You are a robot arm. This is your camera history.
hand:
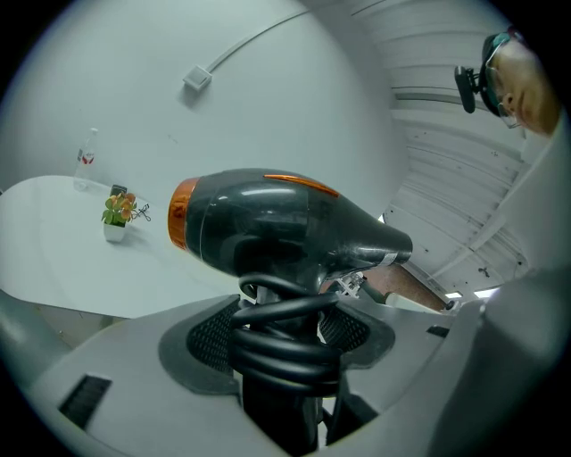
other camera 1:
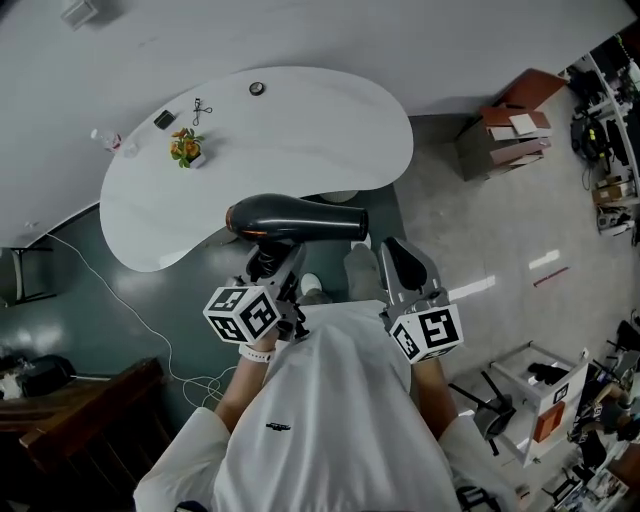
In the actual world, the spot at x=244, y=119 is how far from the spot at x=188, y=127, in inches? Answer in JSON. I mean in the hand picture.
{"result_in": 9.8}
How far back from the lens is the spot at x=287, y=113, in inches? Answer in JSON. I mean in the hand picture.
{"result_in": 21.5}
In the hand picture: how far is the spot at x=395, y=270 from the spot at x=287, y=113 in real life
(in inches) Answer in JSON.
{"result_in": 261.8}
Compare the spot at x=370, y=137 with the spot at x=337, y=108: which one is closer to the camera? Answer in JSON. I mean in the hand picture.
{"result": "spot at x=337, y=108"}
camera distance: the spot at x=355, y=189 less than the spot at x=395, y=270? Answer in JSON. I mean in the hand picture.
{"result": true}
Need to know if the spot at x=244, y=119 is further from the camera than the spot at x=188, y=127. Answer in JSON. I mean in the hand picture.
{"result": true}
